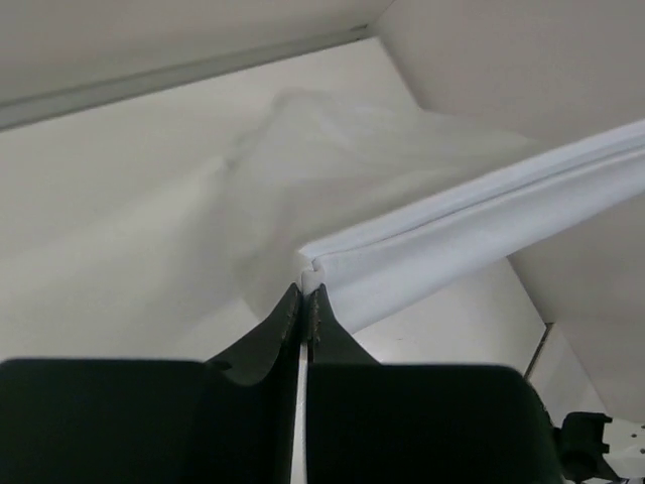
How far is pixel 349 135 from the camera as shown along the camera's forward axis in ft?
2.121

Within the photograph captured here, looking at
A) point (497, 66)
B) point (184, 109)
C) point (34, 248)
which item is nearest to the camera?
point (34, 248)

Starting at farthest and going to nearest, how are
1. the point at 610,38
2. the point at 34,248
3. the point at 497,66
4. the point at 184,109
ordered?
the point at 497,66 → the point at 610,38 → the point at 184,109 → the point at 34,248

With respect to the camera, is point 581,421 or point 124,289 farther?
point 581,421

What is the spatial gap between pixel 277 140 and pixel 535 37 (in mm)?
456

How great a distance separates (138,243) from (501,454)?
0.438 meters

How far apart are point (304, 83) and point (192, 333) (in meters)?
0.422

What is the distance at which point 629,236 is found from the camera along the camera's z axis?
68.3 cm

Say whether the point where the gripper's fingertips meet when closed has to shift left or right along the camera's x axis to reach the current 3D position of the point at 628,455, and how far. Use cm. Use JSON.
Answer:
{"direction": "right", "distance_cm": 41.4}

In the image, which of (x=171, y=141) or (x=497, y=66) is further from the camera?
(x=497, y=66)

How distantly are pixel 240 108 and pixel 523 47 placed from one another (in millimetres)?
482

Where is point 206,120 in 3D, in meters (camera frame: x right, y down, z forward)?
(-0.149, -0.160, 0.504)

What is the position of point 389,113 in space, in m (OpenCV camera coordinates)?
(0.123, -0.243, 0.726)

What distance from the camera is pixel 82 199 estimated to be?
396 millimetres

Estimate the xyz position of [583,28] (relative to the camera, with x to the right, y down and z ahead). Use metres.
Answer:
(0.394, -0.328, 0.593)

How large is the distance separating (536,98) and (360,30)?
34.8 centimetres

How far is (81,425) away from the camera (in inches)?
1.21

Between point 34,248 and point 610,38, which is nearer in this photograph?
point 34,248

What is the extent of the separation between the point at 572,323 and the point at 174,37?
0.886 metres

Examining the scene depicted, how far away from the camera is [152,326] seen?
40.0 cm

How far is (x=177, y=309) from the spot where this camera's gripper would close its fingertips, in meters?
0.311

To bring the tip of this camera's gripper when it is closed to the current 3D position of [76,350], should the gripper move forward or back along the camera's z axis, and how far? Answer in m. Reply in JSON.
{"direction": "forward", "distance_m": 0.208}

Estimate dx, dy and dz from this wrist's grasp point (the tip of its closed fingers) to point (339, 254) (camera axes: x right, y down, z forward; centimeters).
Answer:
(1.3, -1.3, 1.4)

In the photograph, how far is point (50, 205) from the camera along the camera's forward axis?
1.242ft

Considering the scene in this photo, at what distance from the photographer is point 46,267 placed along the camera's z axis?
362 millimetres

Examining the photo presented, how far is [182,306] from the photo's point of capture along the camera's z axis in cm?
42.3

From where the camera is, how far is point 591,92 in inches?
24.51
